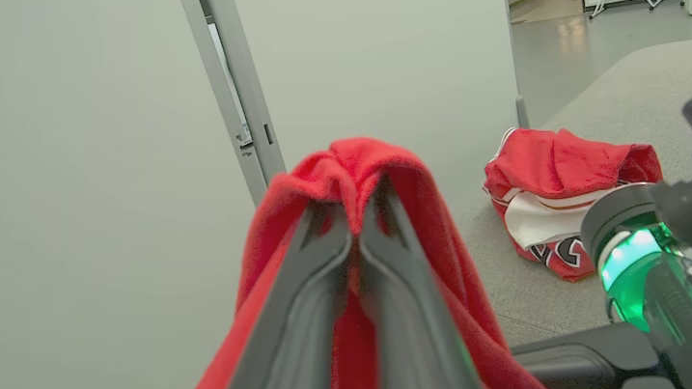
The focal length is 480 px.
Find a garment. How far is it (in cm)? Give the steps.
Pixel: (551, 171)
Edges: (515, 248), (594, 141)
Span in pixels = √((594 - 515)² + (248 - 141)²) = 133 px
Physical span ≈ 13.2 cm
Distance = focal length × physical span / span in pixels = 480 × 13.2 / 133 = 47.6 cm
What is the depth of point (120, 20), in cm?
61.1
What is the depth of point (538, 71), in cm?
284.8
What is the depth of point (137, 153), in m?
0.633
